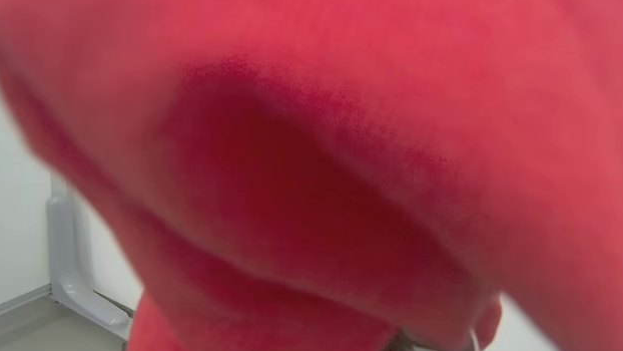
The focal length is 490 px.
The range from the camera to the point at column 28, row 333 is 78.3 cm.
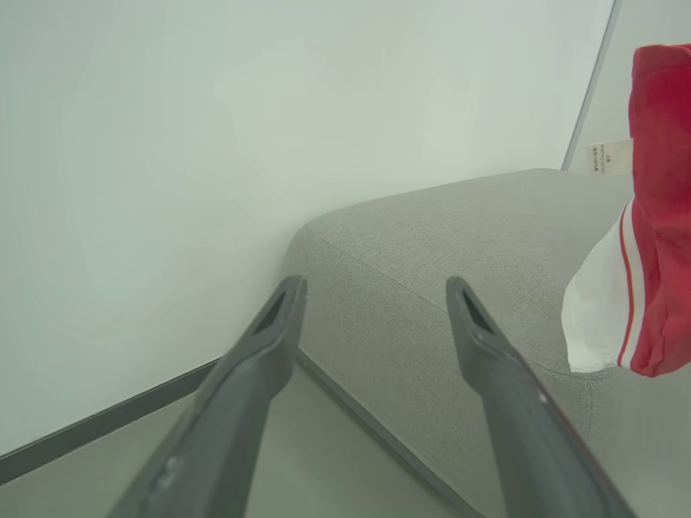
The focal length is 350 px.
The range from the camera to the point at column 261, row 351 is 8.0 cm.
